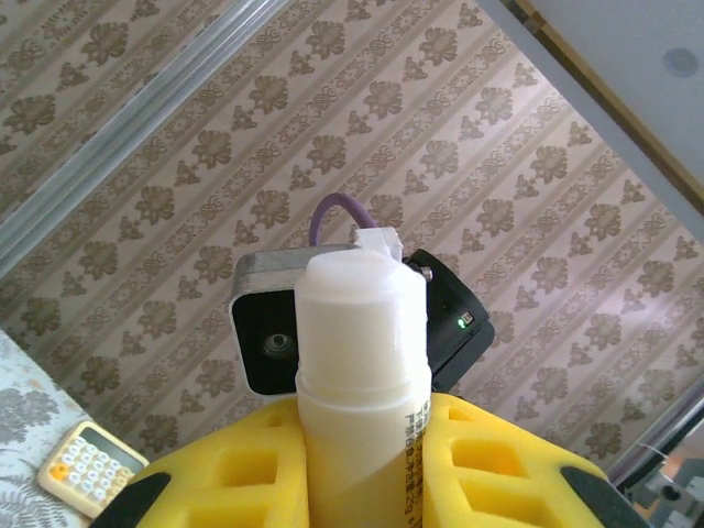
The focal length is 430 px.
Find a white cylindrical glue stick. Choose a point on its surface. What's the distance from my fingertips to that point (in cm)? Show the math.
Where the fingertips would meet: at (364, 421), depth ≈ 9.4 cm
White cylindrical glue stick: at (363, 378), depth ≈ 7.0 cm
Forward = object depth - fingertip depth = 7.0 - 9.4 = -2.4 cm
Right of the fingertips ≈ -0.1 cm
Down from the fingertips ≈ -1.6 cm
Straight-line distance = sqrt(forward^2 + right^2 + down^2) = sqrt((-2.4)^2 + (-0.1)^2 + (-1.6)^2) = 2.9 cm
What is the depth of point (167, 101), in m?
0.714
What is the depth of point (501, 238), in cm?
75.5
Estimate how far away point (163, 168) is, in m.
0.726
